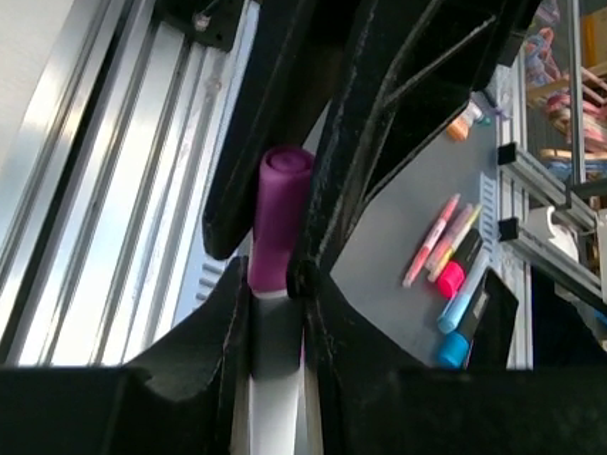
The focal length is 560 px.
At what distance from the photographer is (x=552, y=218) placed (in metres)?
0.798

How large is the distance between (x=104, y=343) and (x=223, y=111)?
0.664 feet

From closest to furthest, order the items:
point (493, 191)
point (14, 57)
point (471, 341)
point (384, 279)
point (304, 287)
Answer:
1. point (304, 287)
2. point (14, 57)
3. point (384, 279)
4. point (471, 341)
5. point (493, 191)

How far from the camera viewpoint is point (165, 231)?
1.277ft

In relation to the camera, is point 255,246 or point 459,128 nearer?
point 255,246

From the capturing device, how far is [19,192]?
32.6 centimetres

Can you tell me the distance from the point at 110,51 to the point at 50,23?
0.051 metres

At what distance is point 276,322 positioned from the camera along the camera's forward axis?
0.131 metres

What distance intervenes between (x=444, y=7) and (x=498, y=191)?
2.208ft

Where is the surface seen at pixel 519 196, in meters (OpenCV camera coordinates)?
(0.299, -0.043, 0.773)

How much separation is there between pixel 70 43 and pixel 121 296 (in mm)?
175

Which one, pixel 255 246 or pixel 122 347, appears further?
pixel 122 347

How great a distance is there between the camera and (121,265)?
1.190ft

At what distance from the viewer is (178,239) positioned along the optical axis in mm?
394

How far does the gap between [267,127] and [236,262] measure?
42 millimetres

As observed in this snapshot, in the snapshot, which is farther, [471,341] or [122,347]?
[471,341]

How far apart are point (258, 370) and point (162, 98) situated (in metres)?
0.315

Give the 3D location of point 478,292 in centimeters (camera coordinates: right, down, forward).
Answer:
(19.2, 7.0, 61.7)

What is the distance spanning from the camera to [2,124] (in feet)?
1.069

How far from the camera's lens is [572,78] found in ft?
6.534

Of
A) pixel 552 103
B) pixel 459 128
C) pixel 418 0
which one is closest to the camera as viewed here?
pixel 418 0

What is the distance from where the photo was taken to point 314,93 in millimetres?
113

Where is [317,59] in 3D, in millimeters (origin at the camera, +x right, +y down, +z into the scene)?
(3, -33, 108)
